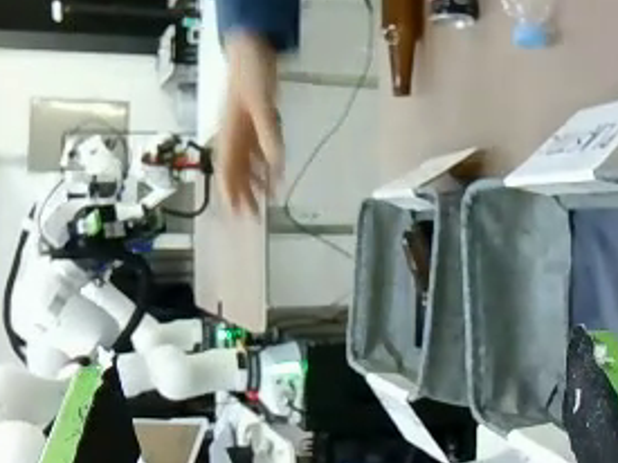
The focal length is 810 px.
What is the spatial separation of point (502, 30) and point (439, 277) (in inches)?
11.12

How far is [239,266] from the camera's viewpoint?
7.219 feet

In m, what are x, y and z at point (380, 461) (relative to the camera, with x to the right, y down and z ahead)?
(0.200, 0.649, 2.237)

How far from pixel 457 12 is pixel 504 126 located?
0.15 meters

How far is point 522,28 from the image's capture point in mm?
763

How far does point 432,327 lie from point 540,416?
13.9 centimetres

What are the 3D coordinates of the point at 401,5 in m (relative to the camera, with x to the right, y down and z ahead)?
(0.122, -0.297, 1.046)

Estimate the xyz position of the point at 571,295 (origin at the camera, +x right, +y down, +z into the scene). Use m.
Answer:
(0.240, 0.061, 0.723)

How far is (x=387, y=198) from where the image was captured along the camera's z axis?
947 millimetres

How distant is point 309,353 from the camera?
2075 mm

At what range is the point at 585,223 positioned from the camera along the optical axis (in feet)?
2.30

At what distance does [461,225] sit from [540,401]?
0.609 feet

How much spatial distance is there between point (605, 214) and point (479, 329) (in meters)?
0.16

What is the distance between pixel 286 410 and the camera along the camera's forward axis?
208.7 cm

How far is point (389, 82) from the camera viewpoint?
46.12 inches

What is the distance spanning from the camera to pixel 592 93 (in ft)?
2.29

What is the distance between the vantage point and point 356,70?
8.358ft
